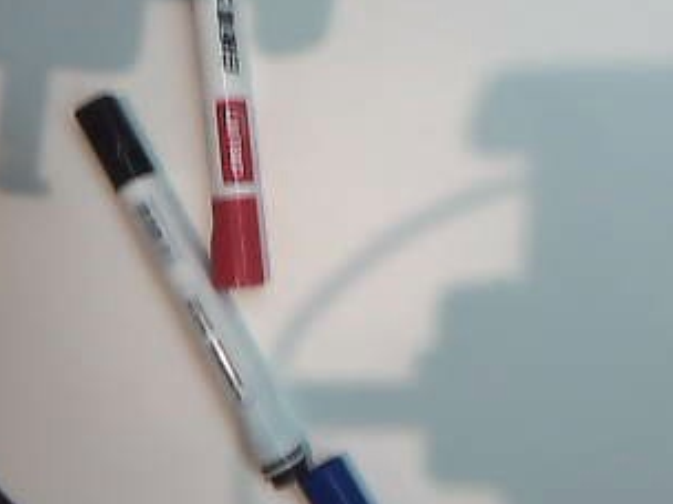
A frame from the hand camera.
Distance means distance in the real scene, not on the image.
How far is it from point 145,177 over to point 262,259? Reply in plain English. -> From point 145,177 to point 262,259 it is 0.047 m.
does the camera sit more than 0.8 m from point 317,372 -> Nope.
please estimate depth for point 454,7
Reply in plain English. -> The scene depth at point 454,7 is 0.331 m.
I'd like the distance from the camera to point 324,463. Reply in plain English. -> The distance from the camera to point 324,463 comes out to 0.334 m.
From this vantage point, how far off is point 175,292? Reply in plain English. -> Looking through the camera, point 175,292 is about 0.331 m away.
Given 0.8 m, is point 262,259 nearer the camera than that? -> Yep.
